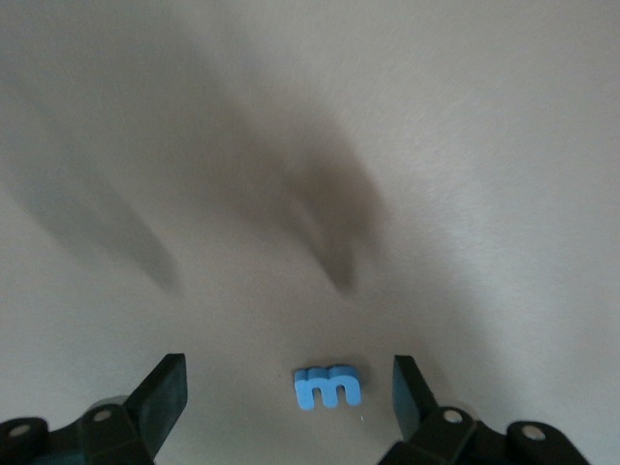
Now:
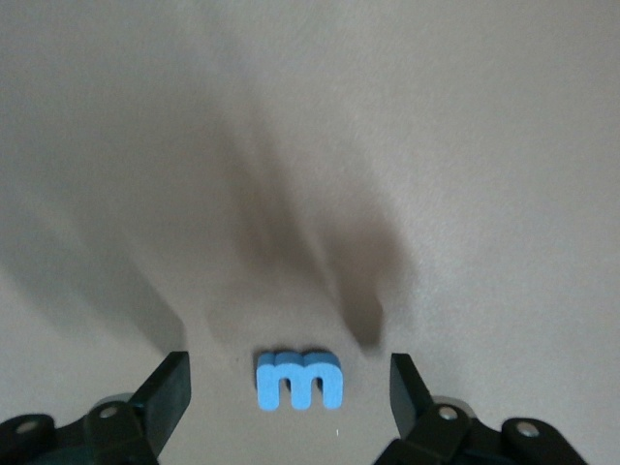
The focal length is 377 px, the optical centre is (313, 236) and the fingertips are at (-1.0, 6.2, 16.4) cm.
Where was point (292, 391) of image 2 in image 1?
[323, 395]
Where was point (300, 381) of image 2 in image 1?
[328, 388]
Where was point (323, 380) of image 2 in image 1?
[344, 386]
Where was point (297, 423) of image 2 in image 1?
[331, 415]
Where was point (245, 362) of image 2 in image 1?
[286, 378]
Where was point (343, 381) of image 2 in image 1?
[360, 385]
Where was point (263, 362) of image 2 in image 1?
[298, 377]
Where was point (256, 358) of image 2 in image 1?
[293, 374]
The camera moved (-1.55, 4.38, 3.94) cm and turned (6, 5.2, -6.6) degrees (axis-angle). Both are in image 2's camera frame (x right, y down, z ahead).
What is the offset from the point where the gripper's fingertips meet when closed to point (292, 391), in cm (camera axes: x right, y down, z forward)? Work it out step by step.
In image 1: (323, 395)
Lens distortion: small
Corrected for the turn = (323, 395) rotated by (-6, -5.2, 6.6) degrees = (267, 443)
Disparity in y = 443 - 391 = 52 px
Pixels from centre = 443 - 236 = 207 px
Depth = (focal length * move down - pixels from centre * move ahead) / disparity = (377 * 4.38 - 207 * 3.94) / 52 = (1651.26 - 815.58) / 52 = 835.68 / 52 = 16.1 cm
Right of the camera = (x - centre x) * depth / focal length = (292 - 313) * 16.1 / 377 = -0.9 cm
Down from the camera = (y - centre y) * depth / focal length = (391 - 236) * 16.1 / 377 = 6.6 cm
Offset = (right, down, depth) - fingertips = (-0.9, 6.6, 16.1) - (-1.0, 6.2, 16.4) = (0.1, 0.4, -0.3) cm
Is that point where the fingertips would close? yes
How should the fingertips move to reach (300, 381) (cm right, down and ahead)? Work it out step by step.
In image 1: (328, 388)
Lens distortion: small
Corrected for the turn = (328, 388) rotated by (-6, -5.2, 6.6) degrees = (273, 435)
Disparity in y = 435 - 381 = 54 px
Pixels from centre = 435 - 236 = 199 px
Depth = (focal length * move down - pixels from centre * move ahead) / disparity = (377 * 4.38 - 199 * 3.94) / 54 = (1651.26 - 784.06) / 54 = 867.2 / 54 = 16.1 cm
Right of the camera = (x - centre x) * depth / focal length = (300 - 313) * 16.1 / 377 = -0.6 cm
Down from the camera = (y - centre y) * depth / focal length = (381 - 236) * 16.1 / 377 = 6.2 cm
Offset = (right, down, depth) - fingertips = (-0.6, 6.2, 16.1) - (-1.0, 6.2, 16.4) = (0.4, 0.0, -0.3) cm
Is that point where the fingertips would close? yes
